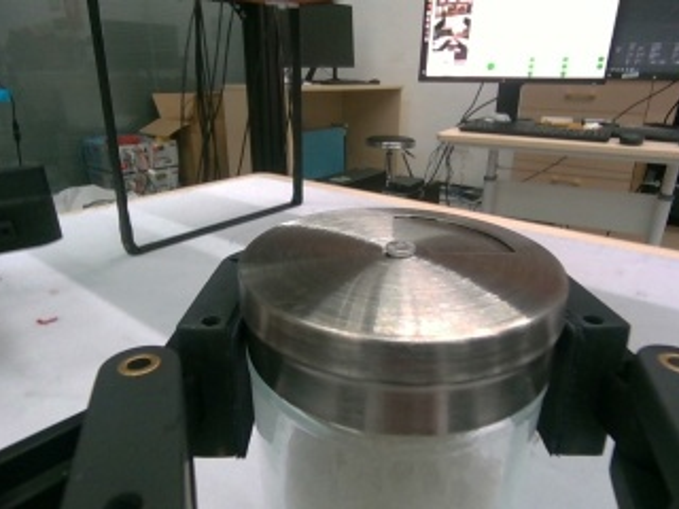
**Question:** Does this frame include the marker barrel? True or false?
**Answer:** false

